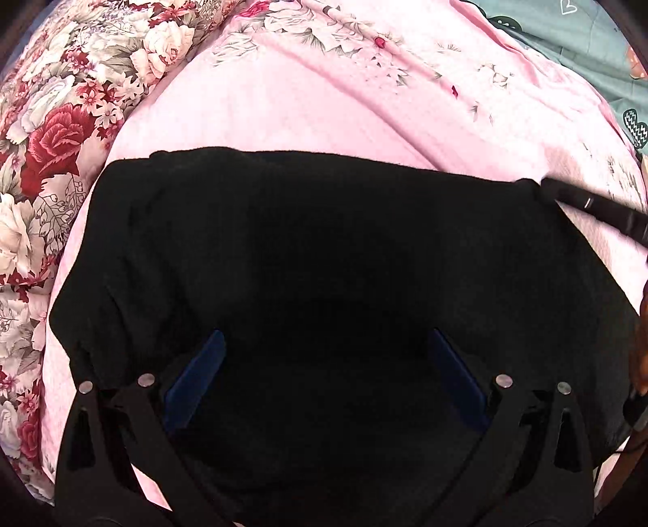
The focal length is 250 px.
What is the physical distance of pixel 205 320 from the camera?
10.6 centimetres

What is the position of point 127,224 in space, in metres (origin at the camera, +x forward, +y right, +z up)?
(0.106, -0.108, 0.018)

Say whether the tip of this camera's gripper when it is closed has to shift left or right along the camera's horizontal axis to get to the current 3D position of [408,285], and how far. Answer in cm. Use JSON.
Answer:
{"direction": "right", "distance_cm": 4.1}

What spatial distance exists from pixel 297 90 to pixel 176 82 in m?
0.137

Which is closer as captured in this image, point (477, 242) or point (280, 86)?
point (477, 242)

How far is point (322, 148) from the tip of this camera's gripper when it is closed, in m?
0.107

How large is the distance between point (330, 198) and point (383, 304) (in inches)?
2.23

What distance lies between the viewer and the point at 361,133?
15.3cm

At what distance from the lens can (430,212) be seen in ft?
0.414

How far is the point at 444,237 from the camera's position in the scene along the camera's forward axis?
0.123 meters

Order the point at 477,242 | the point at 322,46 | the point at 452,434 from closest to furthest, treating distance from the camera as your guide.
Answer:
the point at 452,434 → the point at 477,242 → the point at 322,46

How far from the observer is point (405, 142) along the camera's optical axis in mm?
152

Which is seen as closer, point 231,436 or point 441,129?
point 231,436

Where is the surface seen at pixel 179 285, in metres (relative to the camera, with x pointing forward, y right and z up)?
(0.106, -0.069, -0.013)

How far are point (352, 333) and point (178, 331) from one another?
0.275 feet

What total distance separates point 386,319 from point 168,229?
0.379 feet

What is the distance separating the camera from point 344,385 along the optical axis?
10.4 centimetres

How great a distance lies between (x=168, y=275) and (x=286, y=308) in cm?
6.1

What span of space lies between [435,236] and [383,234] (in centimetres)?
3.0

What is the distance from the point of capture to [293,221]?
4.59 inches

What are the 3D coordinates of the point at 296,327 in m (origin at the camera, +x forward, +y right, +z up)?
(0.110, -0.012, -0.031)

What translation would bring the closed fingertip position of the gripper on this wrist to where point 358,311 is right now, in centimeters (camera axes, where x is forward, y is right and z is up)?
(-1.8, 1.6, 1.0)

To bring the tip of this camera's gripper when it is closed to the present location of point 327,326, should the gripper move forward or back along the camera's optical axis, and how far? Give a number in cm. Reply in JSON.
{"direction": "back", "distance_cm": 2.0}

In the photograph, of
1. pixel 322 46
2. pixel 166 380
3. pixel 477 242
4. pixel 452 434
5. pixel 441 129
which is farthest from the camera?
pixel 322 46

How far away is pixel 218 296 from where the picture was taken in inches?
4.23

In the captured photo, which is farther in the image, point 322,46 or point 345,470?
point 322,46

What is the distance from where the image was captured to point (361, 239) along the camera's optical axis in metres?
0.118
